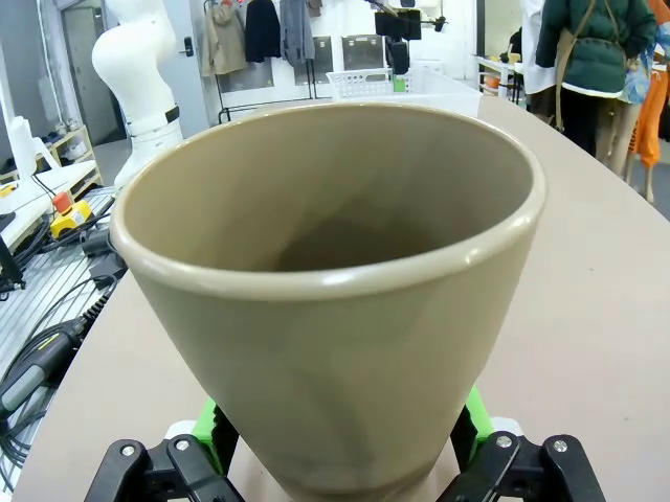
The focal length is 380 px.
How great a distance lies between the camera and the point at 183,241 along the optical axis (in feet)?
0.305

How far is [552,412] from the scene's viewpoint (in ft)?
0.587

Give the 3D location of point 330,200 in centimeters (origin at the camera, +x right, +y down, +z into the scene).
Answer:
(-0.2, -2.0, 12.0)

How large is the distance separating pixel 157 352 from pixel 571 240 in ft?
1.178

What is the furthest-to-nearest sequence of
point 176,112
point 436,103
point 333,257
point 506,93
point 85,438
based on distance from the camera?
point 506,93 > point 176,112 > point 436,103 > point 85,438 > point 333,257

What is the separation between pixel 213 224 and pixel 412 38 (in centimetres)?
68.4

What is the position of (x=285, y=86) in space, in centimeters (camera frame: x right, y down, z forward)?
(-53.2, -182.7, 361.0)

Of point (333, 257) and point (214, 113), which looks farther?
point (214, 113)

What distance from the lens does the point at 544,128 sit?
0.577 meters

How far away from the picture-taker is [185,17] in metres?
2.820

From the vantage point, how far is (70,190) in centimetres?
83.1

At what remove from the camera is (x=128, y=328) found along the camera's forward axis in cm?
26.1

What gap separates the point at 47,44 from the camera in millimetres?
2322

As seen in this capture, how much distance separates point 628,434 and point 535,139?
493mm

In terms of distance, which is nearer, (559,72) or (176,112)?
(176,112)

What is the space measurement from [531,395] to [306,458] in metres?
0.164

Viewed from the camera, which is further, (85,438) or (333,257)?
(85,438)

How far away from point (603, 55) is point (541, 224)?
1513 mm

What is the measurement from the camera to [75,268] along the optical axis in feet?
1.957

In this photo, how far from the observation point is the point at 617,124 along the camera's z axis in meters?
1.539

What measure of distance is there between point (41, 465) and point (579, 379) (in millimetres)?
342

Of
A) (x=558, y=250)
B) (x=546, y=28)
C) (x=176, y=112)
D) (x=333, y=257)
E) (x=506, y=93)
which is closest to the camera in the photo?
(x=333, y=257)

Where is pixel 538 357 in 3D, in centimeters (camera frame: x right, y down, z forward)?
(12.7, 5.9, 21.2)
